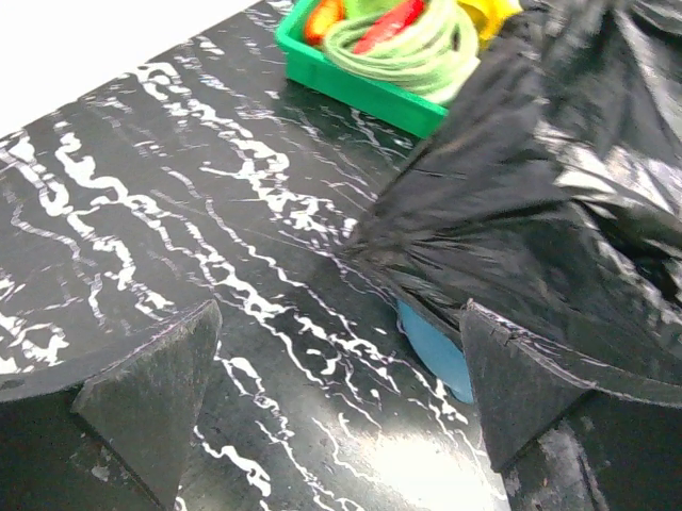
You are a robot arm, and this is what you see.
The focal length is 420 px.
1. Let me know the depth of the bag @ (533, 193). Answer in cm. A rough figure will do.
16
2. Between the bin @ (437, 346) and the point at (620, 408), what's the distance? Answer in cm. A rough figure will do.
28
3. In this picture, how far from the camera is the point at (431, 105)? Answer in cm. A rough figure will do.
46
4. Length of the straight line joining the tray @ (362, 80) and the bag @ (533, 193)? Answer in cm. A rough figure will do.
36
